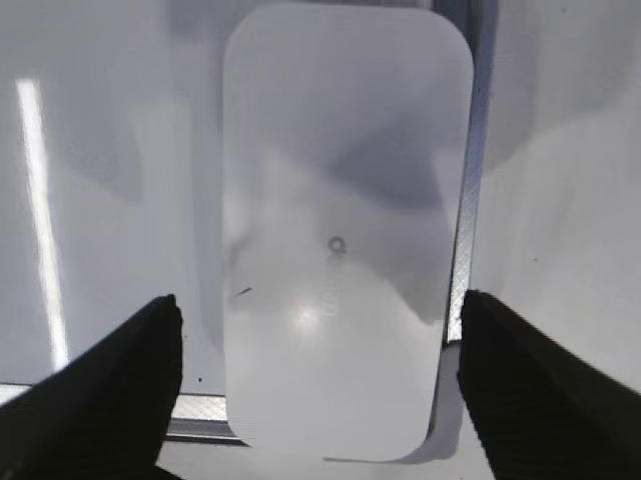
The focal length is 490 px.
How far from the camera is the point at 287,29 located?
4.92 inches

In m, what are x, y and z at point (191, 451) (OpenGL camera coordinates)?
(-0.055, -0.097, -0.208)

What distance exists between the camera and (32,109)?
160mm

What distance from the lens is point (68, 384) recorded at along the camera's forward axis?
0.080m

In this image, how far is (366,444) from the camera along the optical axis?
0.503 feet

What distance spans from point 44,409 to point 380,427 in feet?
0.337

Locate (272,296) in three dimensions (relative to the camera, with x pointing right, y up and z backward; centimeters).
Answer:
(-1.4, -2.1, -13.7)

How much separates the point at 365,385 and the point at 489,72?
0.103 meters

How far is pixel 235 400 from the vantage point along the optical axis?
15.1 cm

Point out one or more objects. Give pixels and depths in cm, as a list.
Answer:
- eraser (341, 230): 13.1 cm

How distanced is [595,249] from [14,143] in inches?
7.82

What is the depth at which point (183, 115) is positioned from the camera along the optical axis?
15.8 centimetres

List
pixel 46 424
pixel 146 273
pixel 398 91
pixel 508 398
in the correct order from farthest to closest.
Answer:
pixel 146 273 → pixel 398 91 → pixel 508 398 → pixel 46 424

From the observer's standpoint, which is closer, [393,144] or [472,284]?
[393,144]

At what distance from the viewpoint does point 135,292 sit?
17.7 cm

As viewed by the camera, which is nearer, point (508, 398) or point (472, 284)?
point (508, 398)

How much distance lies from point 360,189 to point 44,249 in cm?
11.8

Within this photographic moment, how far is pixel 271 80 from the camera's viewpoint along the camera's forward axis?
0.416 ft
